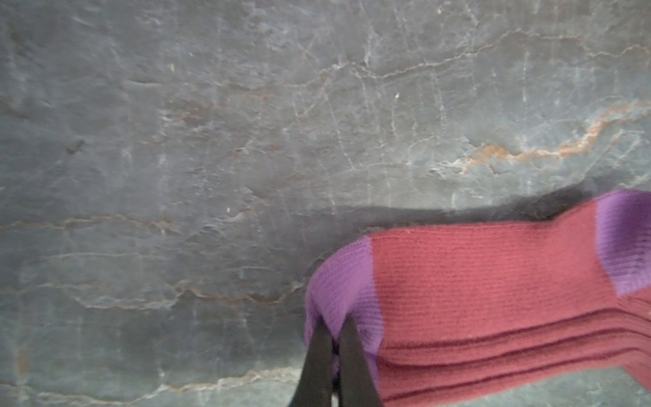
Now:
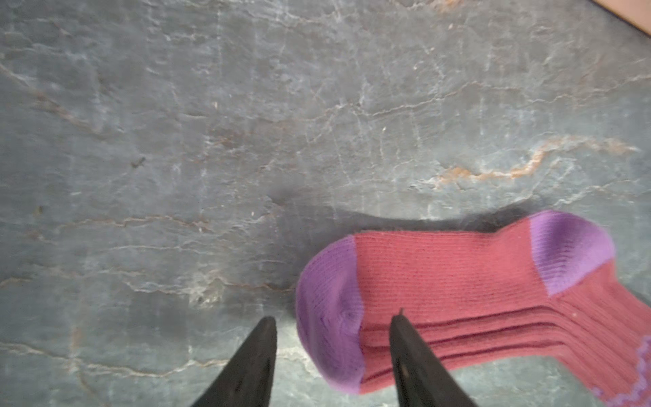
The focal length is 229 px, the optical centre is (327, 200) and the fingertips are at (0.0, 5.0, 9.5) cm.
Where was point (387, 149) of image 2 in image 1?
[400, 123]
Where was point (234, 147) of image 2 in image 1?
[200, 124]
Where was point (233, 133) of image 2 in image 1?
[197, 105]
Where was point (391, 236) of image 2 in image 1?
[419, 234]
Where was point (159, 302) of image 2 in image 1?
[119, 320]
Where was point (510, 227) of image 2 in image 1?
[571, 213]
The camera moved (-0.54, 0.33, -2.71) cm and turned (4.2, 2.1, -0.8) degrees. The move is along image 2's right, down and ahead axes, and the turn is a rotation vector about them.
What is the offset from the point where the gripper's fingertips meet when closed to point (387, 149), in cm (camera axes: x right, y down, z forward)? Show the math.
Same point in image 1: (400, 123)
Lens distortion: small
Corrected for the turn = (400, 123) rotated by (-4.2, -2.1, 0.8) degrees = (390, 143)
Parallax in y = 143 - 149 = -6 px, too small to triangulate
Estimated depth: about 13.3 cm
Right of the camera: about 3.4 cm
Down from the camera: about -2.8 cm
Offset = (right, down, depth) - fingertips = (3.4, -2.8, 13.3) - (0.0, 5.0, 9.5) = (3.4, -7.8, 3.8) cm
Would closing now pinch that exact spot? no
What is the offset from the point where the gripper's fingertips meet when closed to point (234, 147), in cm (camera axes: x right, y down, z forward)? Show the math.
Same point in image 1: (200, 124)
Lens distortion: small
Corrected for the turn = (200, 124) rotated by (-4.2, -2.1, 0.8) degrees = (193, 139)
Parallax in x = 193 - 234 = -41 px
Pixels from centre = 193 - 327 = -134 px
Depth = (focal length * move right - pixels from centre * move ahead) / parallax = (229 * (-0.54) - (-134) * (-2.71)) / (-41) = (-123.66 - 363.14) / (-41) = -486.8 / (-41) = 11.9 cm
Right of the camera: about -4.8 cm
Down from the camera: about -2.6 cm
Offset = (right, down, depth) - fingertips = (-4.8, -2.6, 11.9) - (0.0, 5.0, 9.5) = (-4.8, -7.6, 2.4) cm
Would closing now pinch that exact spot? no
